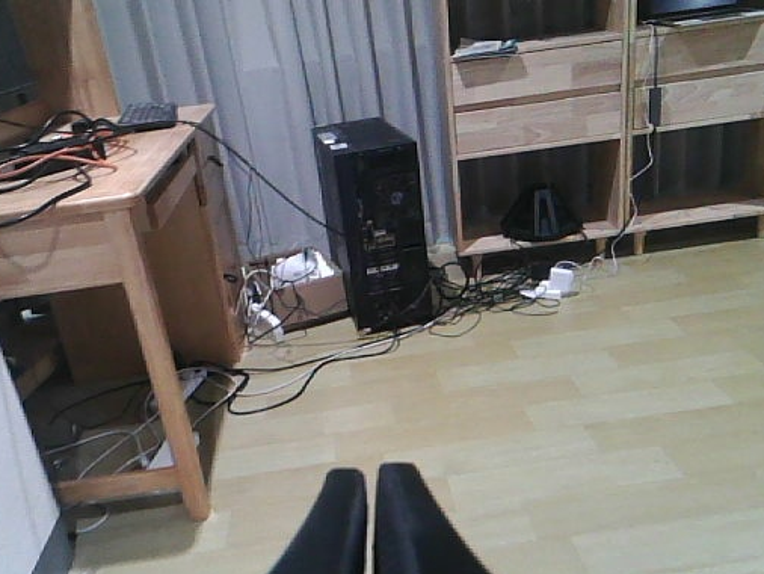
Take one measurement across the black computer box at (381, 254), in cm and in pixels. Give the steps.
Physical span ≈ 71.2 cm
Endpoints: (361, 119), (393, 329)
Span in pixels = √((393 − 361)² + (329 − 119)²) = 212 px
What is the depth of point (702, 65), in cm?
243.0
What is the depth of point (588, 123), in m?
2.476
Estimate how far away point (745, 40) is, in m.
2.407
